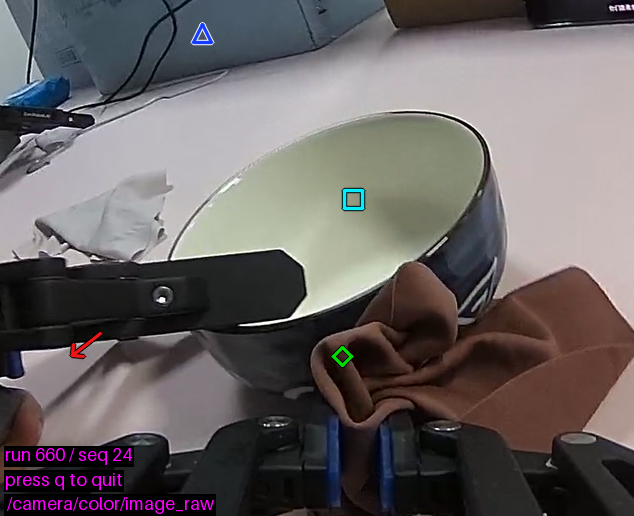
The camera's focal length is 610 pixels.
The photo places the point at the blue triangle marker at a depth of 0.68 meters.
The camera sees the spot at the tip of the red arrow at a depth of 0.29 meters.
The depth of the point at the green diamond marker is 0.13 meters.
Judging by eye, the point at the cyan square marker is 0.23 meters from the camera.
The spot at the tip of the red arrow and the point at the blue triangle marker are 0.50 meters apart.
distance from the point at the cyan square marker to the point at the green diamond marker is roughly 0.11 meters
